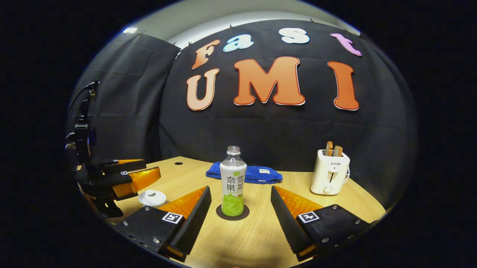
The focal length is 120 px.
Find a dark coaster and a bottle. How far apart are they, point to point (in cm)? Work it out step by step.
Dark coaster: pixel (234, 218), depth ≈ 22.4 cm
Bottle: pixel (232, 182), depth ≈ 21.8 cm
Offset in the image plane ≈ 12.1 cm
Depth offset = 22.4 − 21.8 = 0.6 cm
Distance = √(offset in the image plane² + depth offset²) = √(12.1² + 0.6²) = 12.1 cm
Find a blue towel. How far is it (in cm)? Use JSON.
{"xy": [258, 175], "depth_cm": 45.6}
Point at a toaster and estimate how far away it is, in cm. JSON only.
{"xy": [330, 171], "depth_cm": 26.0}
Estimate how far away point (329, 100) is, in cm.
38.4
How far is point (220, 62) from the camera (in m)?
0.60
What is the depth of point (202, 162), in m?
0.69
